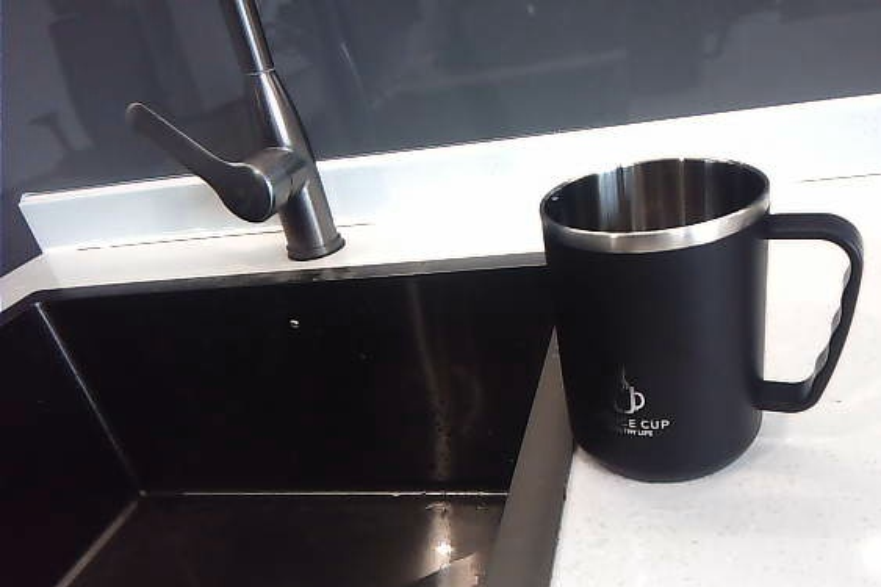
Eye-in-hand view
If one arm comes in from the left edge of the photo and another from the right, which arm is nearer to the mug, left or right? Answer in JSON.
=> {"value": "right"}
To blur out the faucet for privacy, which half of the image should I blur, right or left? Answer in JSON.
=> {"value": "left"}
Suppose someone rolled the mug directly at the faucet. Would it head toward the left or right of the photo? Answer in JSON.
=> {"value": "left"}
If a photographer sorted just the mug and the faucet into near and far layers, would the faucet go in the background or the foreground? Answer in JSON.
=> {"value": "the background"}
